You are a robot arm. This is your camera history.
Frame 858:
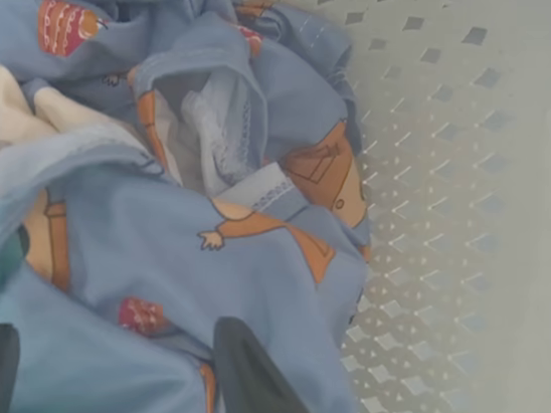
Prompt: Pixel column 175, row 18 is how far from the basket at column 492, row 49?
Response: 3.1 inches

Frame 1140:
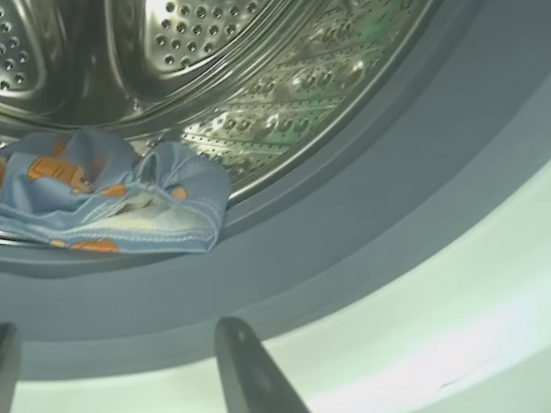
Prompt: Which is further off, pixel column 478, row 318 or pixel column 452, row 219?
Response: Pixel column 478, row 318

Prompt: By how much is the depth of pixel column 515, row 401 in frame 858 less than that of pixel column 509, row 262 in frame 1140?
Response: 2.6 inches

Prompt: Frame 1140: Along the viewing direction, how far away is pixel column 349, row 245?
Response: 6.5 inches

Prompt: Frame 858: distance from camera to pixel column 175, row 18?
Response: 5.8 inches

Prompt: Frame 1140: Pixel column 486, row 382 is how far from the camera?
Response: 9.0 inches

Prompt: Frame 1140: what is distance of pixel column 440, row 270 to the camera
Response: 7.4 inches

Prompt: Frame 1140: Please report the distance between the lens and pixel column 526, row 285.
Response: 8.1 inches

